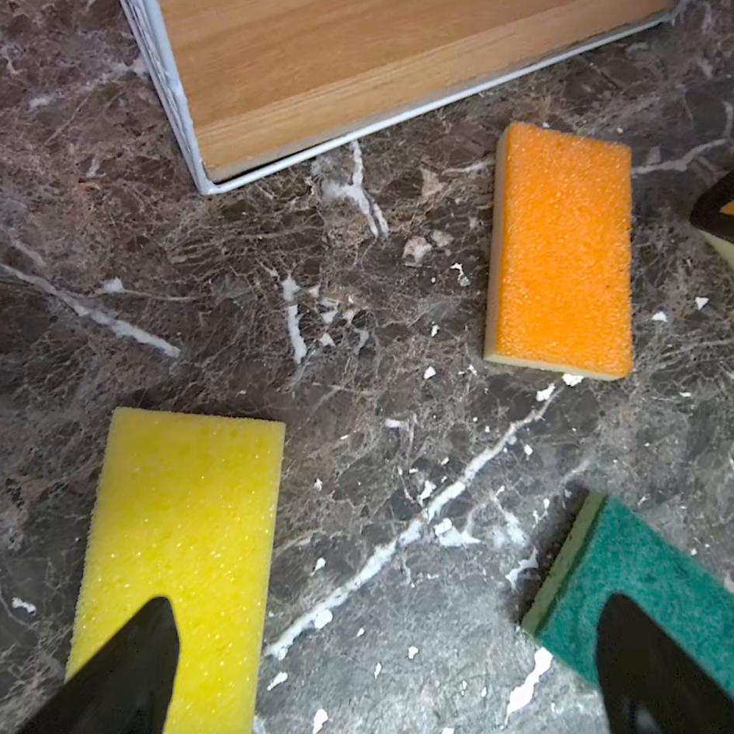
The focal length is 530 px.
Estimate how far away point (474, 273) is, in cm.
27.4
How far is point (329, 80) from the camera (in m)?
0.266
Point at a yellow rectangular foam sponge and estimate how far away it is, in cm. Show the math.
Location: (187, 490)
Opposite edges: (84, 573), (266, 593)
Size in pixels = sqrt((266 - 84)**2 + (593 - 573)**2) = 183 px
True size ~ 6.8 cm
Distance from the camera = focal length * true size / size in pixels = 530 * 6.8 / 183 = 19.7 cm
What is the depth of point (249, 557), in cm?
21.0
